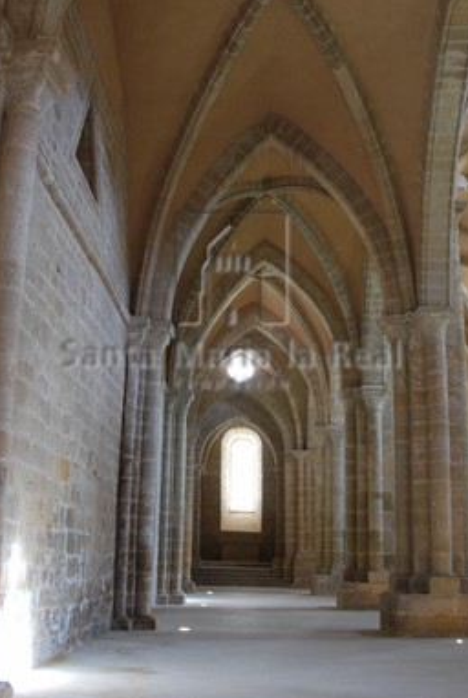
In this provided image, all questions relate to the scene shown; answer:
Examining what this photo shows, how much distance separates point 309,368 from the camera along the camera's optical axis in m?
27.6

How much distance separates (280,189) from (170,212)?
370cm

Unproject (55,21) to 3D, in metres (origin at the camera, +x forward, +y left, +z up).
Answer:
(7.05, 1.41, 2.60)

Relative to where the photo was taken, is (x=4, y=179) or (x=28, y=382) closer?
(x=4, y=179)

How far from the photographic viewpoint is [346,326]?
19.4 meters

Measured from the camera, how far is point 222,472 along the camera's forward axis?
37011 millimetres

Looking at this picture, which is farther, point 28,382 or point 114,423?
point 114,423

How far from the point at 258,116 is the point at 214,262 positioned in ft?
22.0

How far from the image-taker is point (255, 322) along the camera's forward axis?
28695 mm

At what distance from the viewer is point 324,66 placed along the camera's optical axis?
13.1m

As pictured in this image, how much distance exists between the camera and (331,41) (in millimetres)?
12270

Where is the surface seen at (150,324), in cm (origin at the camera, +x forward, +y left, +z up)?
(1409, 130, 39)

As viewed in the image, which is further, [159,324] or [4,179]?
[159,324]

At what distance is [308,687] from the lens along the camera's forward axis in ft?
24.7

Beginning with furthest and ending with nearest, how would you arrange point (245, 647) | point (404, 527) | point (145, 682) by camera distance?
point (404, 527) > point (245, 647) > point (145, 682)

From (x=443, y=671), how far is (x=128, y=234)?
788 cm

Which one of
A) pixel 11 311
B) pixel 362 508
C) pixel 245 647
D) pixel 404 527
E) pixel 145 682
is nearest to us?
pixel 11 311

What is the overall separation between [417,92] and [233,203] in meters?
6.54

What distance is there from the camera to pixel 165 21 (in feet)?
39.2

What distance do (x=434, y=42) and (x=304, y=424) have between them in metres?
20.7

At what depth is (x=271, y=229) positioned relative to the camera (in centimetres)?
2126

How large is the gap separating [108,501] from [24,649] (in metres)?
4.65

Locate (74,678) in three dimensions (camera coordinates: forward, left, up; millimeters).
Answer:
(7775, 1355, -2791)
